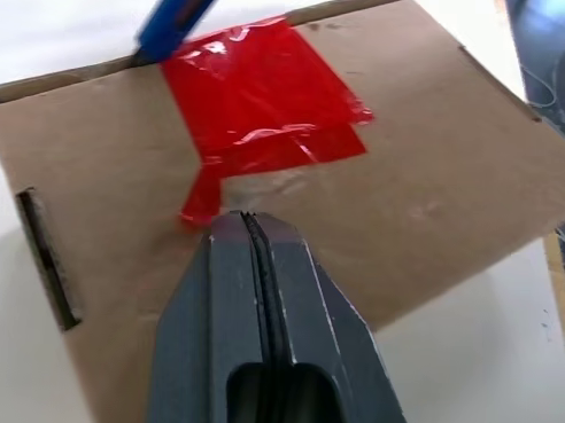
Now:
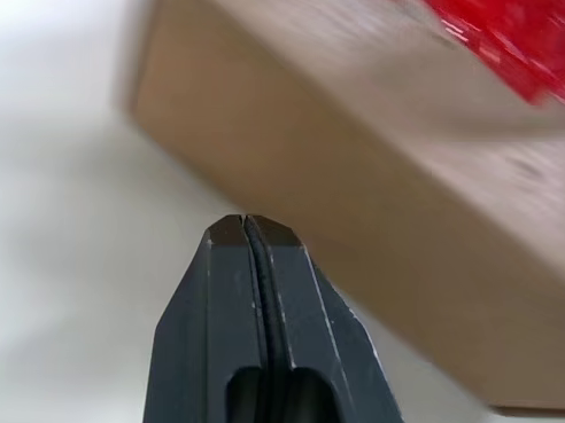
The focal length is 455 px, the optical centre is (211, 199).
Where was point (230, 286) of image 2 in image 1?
on the gripper
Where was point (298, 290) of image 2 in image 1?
on the gripper
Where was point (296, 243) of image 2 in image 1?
on the gripper
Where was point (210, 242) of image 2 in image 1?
on the gripper
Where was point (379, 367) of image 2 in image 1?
on the gripper
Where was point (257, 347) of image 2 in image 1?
on the gripper
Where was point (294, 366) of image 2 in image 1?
on the gripper
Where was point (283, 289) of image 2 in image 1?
on the gripper
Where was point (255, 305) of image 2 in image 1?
on the gripper
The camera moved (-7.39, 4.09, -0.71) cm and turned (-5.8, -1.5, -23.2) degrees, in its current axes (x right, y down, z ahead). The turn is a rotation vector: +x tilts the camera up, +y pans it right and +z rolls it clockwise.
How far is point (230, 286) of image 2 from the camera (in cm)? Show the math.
In image 1: it moves with the camera, so can't triangulate
Depth by eye ≈ 6.7 cm
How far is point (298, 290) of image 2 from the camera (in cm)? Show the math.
In image 1: it moves with the camera, so can't triangulate
Depth by eye ≈ 6.6 cm
